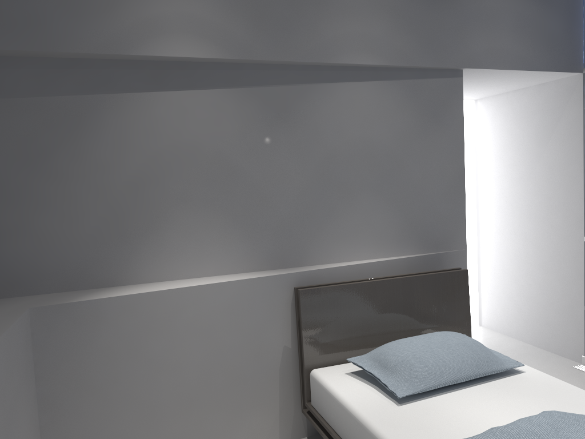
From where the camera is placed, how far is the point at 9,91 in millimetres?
2299

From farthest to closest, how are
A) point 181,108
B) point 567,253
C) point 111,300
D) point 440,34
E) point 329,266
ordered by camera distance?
point 567,253 → point 440,34 → point 329,266 → point 181,108 → point 111,300

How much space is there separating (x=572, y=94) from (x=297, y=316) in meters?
2.48

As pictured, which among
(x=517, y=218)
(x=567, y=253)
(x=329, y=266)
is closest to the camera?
(x=329, y=266)

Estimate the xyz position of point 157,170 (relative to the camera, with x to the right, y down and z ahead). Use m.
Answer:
(-0.67, -0.25, 2.53)

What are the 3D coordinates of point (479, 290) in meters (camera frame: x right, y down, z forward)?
(1.67, 0.64, 4.54)

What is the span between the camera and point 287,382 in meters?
2.66

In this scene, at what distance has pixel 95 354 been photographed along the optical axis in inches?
88.3

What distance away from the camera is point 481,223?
443 centimetres

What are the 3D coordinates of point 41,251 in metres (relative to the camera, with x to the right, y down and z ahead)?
(-1.18, 0.15, 2.38)

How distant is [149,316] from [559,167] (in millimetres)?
2984

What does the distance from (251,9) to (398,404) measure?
200 centimetres

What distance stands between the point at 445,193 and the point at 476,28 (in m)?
1.01

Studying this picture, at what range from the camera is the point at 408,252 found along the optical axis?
3.02 m

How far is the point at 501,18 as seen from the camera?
3.12m

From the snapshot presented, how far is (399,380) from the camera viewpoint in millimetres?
2202

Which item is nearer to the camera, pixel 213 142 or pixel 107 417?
pixel 107 417

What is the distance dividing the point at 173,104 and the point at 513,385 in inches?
81.5

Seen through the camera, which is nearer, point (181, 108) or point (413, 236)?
point (181, 108)

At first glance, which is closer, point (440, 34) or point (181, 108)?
point (181, 108)

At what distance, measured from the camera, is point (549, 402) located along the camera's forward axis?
81.6 inches

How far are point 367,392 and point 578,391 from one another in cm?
89

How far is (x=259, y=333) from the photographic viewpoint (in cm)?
258
